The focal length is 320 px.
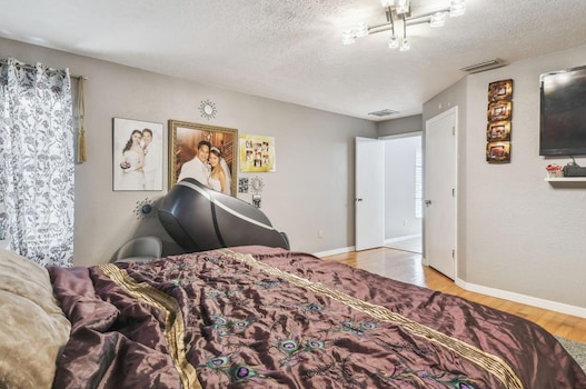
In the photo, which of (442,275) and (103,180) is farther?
(442,275)

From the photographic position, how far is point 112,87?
317 centimetres

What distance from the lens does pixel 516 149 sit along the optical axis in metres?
3.44

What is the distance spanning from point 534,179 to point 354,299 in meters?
2.88

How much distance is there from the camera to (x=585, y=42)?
9.87 feet

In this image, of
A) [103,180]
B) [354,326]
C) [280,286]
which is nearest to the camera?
[354,326]

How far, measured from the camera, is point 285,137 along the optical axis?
4784 mm

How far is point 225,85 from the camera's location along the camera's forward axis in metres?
3.94

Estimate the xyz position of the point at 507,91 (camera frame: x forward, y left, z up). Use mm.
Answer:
(3442, -2165, 1044)

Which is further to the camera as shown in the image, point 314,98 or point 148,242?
point 314,98

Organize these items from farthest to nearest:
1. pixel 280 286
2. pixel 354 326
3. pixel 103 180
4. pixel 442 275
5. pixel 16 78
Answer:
pixel 442 275 > pixel 103 180 > pixel 16 78 > pixel 280 286 > pixel 354 326

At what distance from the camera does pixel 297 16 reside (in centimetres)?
237

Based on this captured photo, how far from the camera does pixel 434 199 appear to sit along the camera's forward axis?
4.58 meters

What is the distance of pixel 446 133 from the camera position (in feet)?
13.9

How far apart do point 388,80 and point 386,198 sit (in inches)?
138

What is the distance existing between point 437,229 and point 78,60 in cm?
464

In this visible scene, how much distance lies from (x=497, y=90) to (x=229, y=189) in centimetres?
318

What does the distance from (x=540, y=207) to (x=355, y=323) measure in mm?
3030

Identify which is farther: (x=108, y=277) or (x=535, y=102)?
(x=535, y=102)

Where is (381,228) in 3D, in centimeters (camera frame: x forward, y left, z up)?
(622, -166, -64)

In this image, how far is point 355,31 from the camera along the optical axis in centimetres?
247

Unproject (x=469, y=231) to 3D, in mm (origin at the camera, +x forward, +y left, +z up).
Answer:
(3807, -1991, -425)

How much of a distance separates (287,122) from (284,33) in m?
2.18
